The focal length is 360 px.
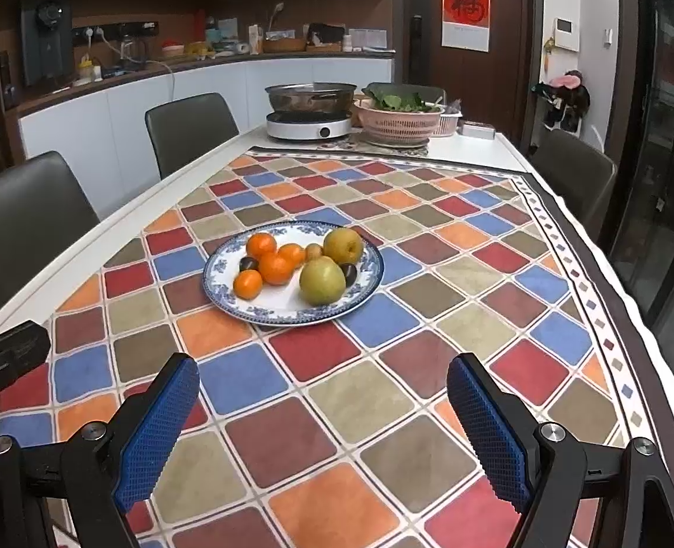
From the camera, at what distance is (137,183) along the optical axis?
48.84 inches

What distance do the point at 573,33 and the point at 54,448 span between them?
2710 millimetres

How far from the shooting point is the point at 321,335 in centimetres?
36.0

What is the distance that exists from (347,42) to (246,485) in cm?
232.5

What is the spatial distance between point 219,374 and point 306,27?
7.670 ft

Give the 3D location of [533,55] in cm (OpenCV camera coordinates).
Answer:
(129.3, -138.1, 177.8)

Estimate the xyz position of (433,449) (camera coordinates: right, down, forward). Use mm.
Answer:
(76, 137, 253)

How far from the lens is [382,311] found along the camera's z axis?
0.389 meters

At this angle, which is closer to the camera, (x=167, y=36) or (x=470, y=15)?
(x=167, y=36)

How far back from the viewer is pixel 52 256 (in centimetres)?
72.2

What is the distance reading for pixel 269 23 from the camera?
1.953 meters

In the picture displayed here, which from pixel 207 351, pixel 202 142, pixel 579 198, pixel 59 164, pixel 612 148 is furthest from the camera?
pixel 612 148

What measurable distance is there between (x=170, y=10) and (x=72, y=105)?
4.258 ft

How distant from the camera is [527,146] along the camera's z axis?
209.5cm

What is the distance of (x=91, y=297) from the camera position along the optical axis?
39.3cm

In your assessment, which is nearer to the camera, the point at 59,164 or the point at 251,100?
the point at 59,164

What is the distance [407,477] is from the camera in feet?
0.771

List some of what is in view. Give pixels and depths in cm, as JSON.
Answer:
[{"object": "steel pot", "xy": [310, 109], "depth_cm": 89.5}, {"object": "blue-and-white plate", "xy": [224, 297], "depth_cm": 38.6}]
